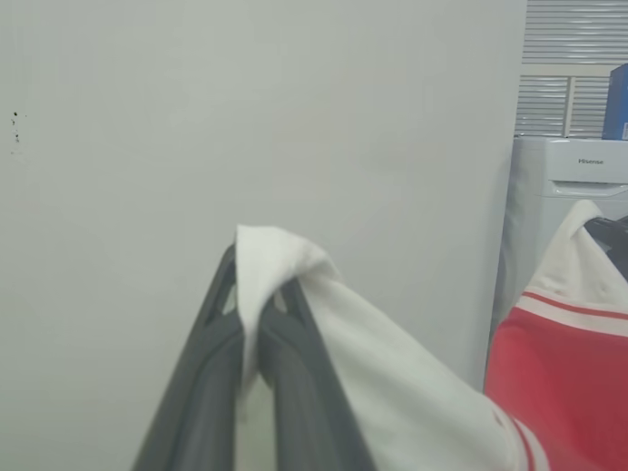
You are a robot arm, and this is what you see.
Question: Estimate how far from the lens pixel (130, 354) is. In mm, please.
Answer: The camera is 613mm from pixel (130, 354).

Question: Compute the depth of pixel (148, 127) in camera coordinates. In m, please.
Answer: About 0.589m from the camera.

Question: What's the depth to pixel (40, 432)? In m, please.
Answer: 0.548m or so.

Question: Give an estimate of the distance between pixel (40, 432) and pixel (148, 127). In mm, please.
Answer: Close to 434mm.

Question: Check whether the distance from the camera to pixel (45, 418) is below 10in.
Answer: Nope

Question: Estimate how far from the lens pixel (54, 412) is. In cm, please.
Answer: 55.7cm or so.

